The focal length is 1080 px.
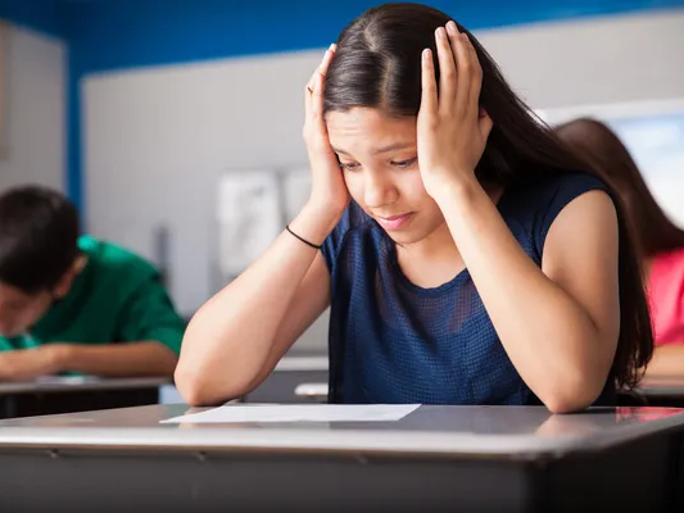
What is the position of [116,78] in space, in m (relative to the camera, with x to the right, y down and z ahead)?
(-1.06, -0.84, 5.06)

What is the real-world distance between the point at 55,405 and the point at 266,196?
2754 millimetres

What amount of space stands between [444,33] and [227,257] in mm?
3513

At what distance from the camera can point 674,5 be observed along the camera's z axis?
164 inches

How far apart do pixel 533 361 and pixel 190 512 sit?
461 millimetres

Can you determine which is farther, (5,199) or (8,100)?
(8,100)

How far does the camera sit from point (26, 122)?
5.08 m

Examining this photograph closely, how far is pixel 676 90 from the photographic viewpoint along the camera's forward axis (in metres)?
4.05

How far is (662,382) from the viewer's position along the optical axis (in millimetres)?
1781

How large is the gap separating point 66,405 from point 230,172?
292 centimetres

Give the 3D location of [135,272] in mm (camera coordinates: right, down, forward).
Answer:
(-510, 40, 2658)

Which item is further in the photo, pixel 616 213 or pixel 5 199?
pixel 5 199

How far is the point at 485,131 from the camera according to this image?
1361mm

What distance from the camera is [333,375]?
59.6 inches

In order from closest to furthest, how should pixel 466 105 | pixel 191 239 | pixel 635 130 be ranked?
pixel 466 105 < pixel 635 130 < pixel 191 239

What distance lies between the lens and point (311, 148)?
1.40 metres

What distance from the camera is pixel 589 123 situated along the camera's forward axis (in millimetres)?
2351

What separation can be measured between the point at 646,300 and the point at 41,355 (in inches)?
55.2

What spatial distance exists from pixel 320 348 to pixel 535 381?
3.09 metres

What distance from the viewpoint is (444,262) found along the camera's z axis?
4.69 feet

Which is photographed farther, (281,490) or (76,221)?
(76,221)

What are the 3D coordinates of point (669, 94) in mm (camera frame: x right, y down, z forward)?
(1228, -609, 4054)

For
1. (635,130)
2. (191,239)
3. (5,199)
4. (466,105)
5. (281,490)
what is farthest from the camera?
(191,239)
